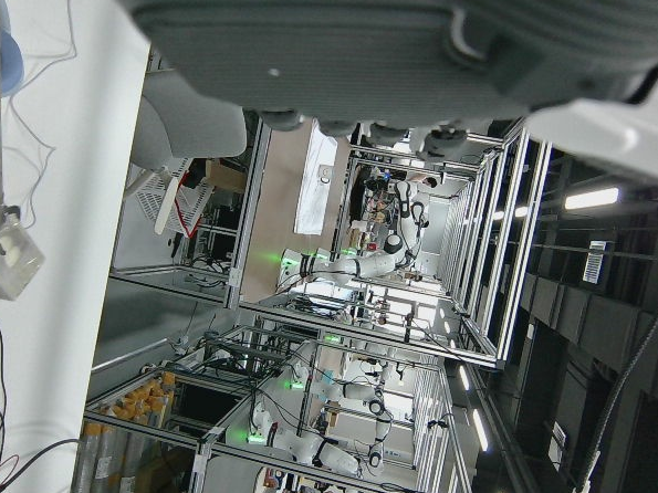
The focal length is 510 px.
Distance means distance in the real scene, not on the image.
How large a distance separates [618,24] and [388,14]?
37 millimetres

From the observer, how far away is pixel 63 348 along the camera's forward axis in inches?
40.04

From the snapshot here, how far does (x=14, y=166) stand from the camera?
0.908 m

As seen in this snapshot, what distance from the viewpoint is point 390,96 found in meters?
0.112

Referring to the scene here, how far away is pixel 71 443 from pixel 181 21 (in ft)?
3.836

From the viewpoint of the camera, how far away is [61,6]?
91.4 centimetres

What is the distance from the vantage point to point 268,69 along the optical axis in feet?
0.358

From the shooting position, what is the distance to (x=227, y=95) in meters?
0.122

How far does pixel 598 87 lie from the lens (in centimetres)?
9.0

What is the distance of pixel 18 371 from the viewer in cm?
96.9

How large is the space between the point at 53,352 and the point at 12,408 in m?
0.120

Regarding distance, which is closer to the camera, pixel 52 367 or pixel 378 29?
pixel 378 29

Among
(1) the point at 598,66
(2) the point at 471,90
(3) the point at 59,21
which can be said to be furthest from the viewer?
(3) the point at 59,21

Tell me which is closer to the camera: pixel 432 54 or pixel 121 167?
pixel 432 54

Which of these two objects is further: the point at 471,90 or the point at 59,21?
the point at 59,21

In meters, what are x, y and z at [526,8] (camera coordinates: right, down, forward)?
(0.031, -0.037, 0.079)

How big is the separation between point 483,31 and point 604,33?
0.019m

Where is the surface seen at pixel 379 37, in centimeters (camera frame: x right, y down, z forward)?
(0.9, -3.9, 9.4)

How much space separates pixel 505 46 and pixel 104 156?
105.2 centimetres

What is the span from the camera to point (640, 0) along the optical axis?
0.074 meters

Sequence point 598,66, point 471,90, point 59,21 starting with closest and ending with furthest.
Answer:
point 598,66 → point 471,90 → point 59,21

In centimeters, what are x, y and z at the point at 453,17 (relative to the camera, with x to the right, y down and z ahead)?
(2.2, -4.0, 8.8)

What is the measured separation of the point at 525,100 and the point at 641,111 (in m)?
0.027
